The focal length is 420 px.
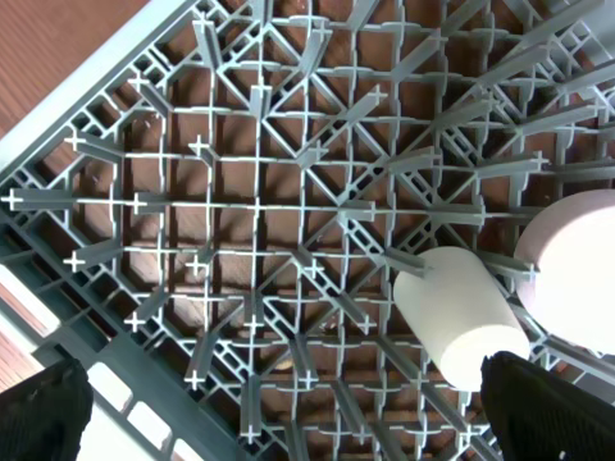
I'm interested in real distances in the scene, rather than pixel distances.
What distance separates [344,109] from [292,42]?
69 mm

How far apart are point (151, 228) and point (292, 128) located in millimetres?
143

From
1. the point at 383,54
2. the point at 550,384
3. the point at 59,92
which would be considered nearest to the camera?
the point at 550,384

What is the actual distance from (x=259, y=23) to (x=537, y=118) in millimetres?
239

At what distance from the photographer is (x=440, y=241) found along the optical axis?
0.37 meters

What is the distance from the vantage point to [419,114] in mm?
354

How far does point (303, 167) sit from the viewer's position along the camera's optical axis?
0.34m

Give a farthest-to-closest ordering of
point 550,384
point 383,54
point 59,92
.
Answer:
point 383,54
point 59,92
point 550,384

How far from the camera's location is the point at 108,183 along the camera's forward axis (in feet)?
1.08

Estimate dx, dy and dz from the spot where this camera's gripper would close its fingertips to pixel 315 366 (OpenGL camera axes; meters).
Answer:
(0.014, -0.085, -0.267)

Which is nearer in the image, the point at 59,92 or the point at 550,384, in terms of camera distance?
the point at 550,384

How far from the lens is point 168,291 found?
34.2 centimetres

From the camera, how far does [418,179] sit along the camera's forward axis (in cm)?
35.5

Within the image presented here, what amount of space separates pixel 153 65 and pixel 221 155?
0.286ft

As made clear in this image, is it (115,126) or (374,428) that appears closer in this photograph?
(115,126)

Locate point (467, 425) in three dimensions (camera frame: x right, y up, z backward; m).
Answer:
(0.139, -0.171, -0.371)

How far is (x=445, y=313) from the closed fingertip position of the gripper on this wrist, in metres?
0.21

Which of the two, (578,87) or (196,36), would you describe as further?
(578,87)

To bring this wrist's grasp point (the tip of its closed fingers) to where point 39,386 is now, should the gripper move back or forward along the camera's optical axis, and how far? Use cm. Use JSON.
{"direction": "back", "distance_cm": 1.9}

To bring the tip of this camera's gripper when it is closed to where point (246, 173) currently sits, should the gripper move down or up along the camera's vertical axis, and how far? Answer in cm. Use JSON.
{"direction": "up", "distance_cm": 8.1}

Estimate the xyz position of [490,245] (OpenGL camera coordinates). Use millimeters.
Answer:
(162, -13, -381)

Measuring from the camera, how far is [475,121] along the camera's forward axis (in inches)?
13.97

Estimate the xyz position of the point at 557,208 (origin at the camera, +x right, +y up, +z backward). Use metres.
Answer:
(0.182, 0.016, -0.313)

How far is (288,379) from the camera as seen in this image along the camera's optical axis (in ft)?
1.18

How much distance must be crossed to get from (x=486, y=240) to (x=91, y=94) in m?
0.35

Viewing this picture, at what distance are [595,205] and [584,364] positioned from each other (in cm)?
13.7

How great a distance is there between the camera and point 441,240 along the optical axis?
36.7 centimetres
